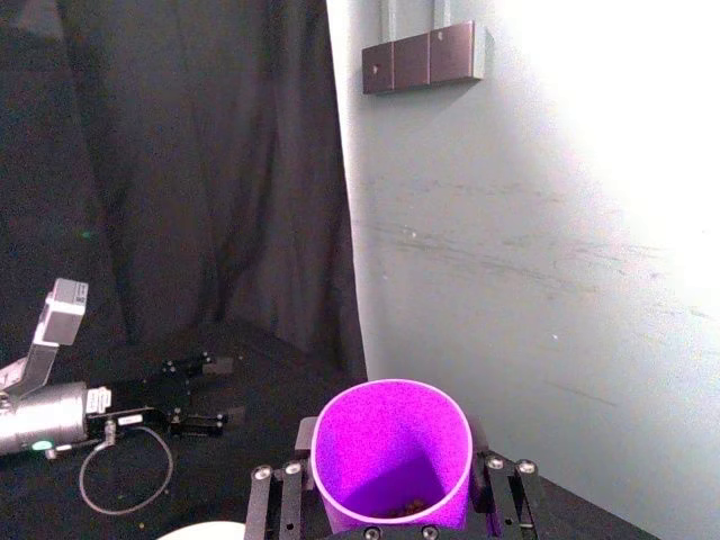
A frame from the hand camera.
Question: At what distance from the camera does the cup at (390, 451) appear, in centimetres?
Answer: 16.5 cm

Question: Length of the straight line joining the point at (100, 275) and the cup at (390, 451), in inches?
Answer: 31.4 in

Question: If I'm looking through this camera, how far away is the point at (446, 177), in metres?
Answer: 0.846 m

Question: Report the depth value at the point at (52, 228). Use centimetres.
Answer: 74.0 cm

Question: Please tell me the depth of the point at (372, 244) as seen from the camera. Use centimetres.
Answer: 102.9 cm

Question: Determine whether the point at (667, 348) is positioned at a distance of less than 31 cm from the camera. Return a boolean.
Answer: false

